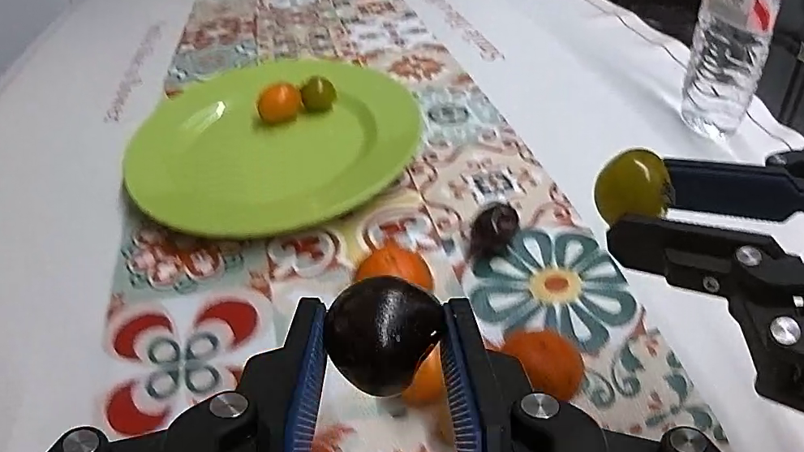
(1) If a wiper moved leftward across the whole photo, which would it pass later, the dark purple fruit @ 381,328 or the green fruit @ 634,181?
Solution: the dark purple fruit
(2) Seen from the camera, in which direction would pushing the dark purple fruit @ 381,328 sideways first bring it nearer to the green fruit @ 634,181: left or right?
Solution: right
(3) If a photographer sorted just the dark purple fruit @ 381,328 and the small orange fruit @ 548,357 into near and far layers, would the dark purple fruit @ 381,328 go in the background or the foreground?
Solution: the foreground
